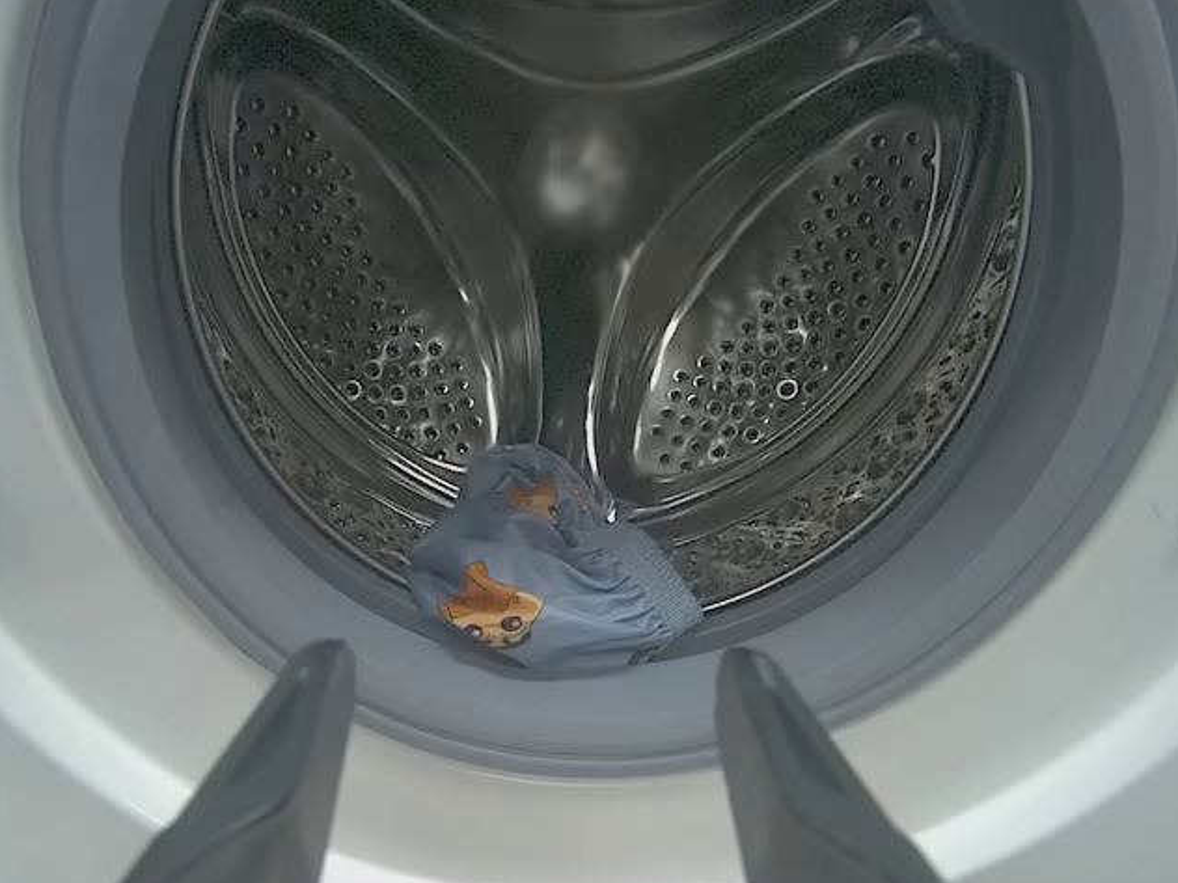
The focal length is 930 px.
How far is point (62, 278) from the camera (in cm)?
25.8
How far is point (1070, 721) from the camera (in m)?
0.335
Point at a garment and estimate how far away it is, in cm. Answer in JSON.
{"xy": [545, 567], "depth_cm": 38.8}
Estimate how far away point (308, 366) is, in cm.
66.4
